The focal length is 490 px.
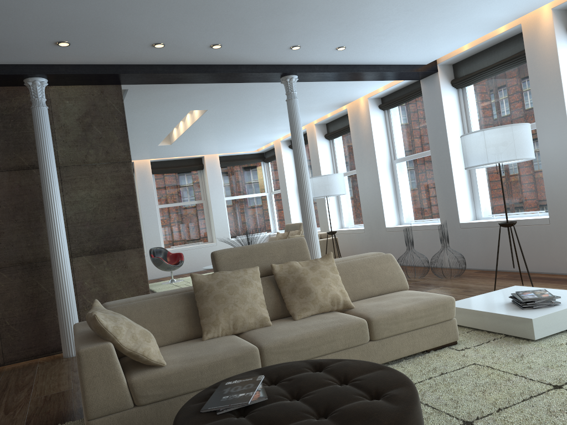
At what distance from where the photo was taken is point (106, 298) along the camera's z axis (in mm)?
5497

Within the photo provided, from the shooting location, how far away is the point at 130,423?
2.64 m

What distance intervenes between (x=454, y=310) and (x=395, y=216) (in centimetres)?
534

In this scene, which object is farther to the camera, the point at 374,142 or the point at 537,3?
the point at 374,142

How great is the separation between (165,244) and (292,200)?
3.53 meters

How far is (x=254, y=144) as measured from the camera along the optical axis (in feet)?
40.3

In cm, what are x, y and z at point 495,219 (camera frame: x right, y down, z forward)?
(289, 10, 671)

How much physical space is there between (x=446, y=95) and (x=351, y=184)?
11.1ft

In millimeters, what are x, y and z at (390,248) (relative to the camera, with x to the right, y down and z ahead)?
(1895, 642, 8687)

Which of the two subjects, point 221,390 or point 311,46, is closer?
point 221,390

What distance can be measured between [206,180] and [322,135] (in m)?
3.87

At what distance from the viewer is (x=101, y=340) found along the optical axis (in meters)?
2.71

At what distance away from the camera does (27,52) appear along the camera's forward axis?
463cm

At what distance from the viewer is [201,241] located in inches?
520

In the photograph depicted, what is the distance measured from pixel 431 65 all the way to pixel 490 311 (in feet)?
14.5

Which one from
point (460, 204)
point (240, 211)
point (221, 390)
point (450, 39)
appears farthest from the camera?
point (240, 211)

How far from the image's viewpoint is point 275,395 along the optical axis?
84.6 inches

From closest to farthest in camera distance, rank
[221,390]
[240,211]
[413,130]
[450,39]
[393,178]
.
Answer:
1. [221,390]
2. [450,39]
3. [413,130]
4. [393,178]
5. [240,211]

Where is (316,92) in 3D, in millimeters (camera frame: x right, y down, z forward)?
(532, -1902, 7793)

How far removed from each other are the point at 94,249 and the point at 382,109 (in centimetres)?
561

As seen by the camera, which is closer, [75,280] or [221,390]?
[221,390]

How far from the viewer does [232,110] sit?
8.19m

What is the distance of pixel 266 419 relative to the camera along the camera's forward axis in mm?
1896
